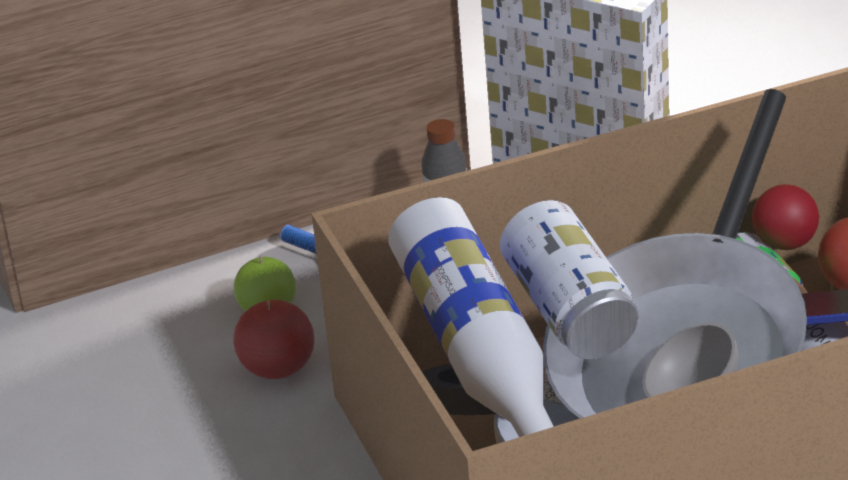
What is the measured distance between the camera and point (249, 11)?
94.13 inches

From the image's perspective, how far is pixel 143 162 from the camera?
7.975 ft

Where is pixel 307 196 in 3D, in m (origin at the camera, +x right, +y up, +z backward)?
(-0.128, 0.048, -2.539)

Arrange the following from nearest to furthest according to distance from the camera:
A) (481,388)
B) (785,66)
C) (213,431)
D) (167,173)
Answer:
(481,388) < (213,431) < (167,173) < (785,66)

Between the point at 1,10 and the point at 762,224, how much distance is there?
30.88 inches

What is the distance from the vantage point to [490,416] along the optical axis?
225.4cm

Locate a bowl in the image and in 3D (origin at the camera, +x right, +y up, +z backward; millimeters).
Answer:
(691,358), at (243, -108, -2094)

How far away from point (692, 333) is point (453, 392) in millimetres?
224

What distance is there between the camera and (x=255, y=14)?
2396 mm

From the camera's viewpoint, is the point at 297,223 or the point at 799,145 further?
the point at 297,223

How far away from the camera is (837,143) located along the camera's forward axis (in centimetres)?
236.3

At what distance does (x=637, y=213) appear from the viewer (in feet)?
7.595

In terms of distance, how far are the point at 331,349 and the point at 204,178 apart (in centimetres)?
31.1

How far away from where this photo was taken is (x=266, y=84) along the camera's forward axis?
2444mm

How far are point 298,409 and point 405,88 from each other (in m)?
0.418

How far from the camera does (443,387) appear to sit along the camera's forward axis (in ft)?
6.803

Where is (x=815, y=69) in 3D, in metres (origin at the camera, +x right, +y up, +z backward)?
(0.467, 0.203, -2.751)

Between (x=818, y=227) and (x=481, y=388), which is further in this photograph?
(x=818, y=227)

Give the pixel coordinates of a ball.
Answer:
[785, 217]
